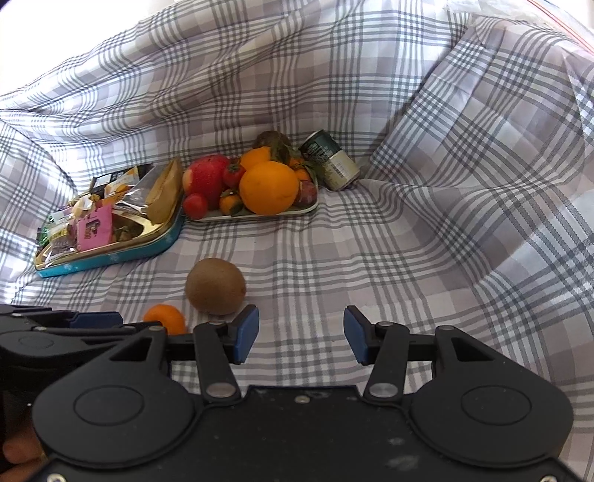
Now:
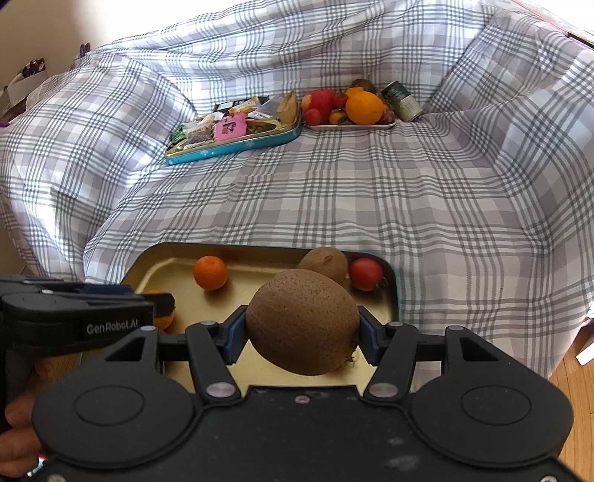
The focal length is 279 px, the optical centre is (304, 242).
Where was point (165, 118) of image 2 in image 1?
[38, 203]
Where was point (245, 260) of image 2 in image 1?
out of view
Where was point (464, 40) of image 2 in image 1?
[423, 63]
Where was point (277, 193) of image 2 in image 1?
hidden
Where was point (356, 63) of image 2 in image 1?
[263, 107]
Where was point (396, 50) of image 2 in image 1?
[320, 84]
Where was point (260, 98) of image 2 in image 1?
[140, 168]
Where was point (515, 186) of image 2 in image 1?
[509, 329]
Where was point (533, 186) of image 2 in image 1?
[540, 335]
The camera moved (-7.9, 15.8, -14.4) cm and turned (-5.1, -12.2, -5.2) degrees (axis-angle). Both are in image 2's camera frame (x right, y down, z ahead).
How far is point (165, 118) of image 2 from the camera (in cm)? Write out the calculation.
In image 1: (38, 203)
Lens distortion: too large to triangulate
Estimated depth ≈ 58.6 cm
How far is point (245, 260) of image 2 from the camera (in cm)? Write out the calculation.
In image 1: out of view, so can't triangulate
Estimated depth ≈ 31.7 cm
